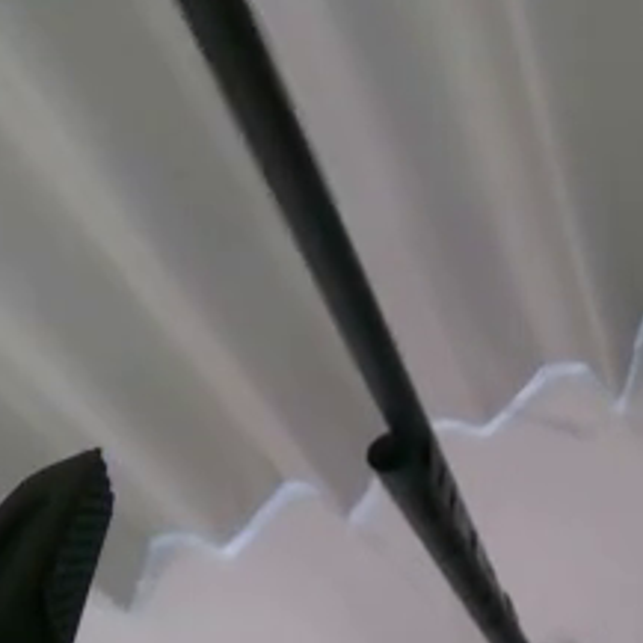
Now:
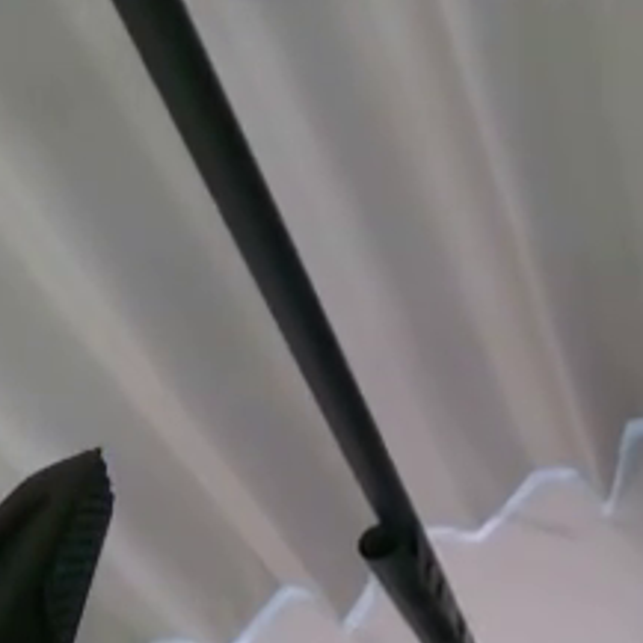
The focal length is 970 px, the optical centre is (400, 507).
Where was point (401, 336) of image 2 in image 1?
[414, 225]
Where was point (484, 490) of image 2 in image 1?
[493, 384]
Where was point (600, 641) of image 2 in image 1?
[609, 545]
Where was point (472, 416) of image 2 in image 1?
[485, 311]
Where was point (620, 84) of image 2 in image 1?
out of view
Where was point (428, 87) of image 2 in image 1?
out of view
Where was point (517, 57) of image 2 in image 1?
out of view
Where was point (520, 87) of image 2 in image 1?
out of view
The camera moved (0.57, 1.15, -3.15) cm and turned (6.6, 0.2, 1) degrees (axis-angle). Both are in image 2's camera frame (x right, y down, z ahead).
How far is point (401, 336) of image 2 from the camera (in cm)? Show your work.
Match in image 1: (414, 225)
Lens distortion: small
Without the rotation = (414, 225) rotated by (-6.6, -0.2, -1) degrees = (406, 343)
Parallax in y = 343 - 336 = 7 px, too small to triangulate
Estimated depth ~ 115.4 cm
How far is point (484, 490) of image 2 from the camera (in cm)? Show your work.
Match in image 1: (493, 384)
Lens distortion: small
Without the rotation = (493, 384) rotated by (-6.6, -0.2, -1) degrees = (488, 495)
Parallax in y = 495 - 490 = 5 px, too small to triangulate
Estimated depth ~ 138.3 cm
